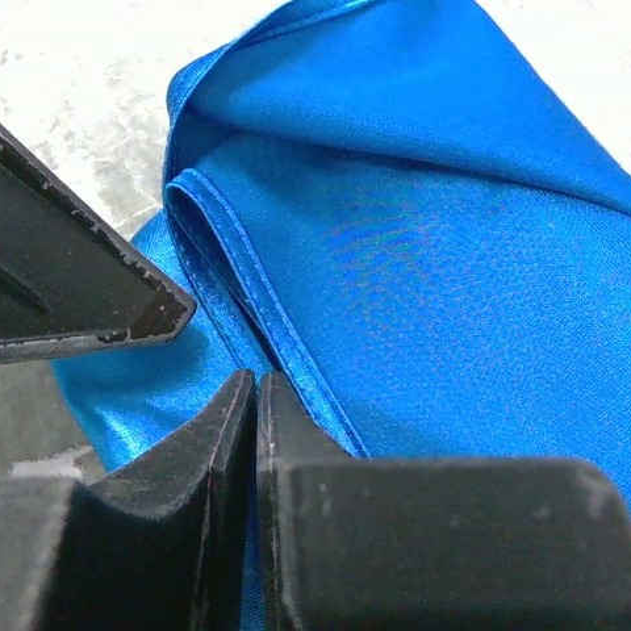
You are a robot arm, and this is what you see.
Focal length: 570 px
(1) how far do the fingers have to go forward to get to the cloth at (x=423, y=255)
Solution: 25mm from the fingertips.
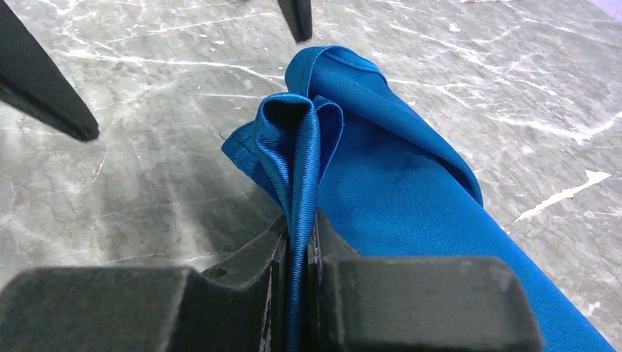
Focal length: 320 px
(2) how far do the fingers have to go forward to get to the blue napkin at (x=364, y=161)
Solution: 34mm from the fingertips.
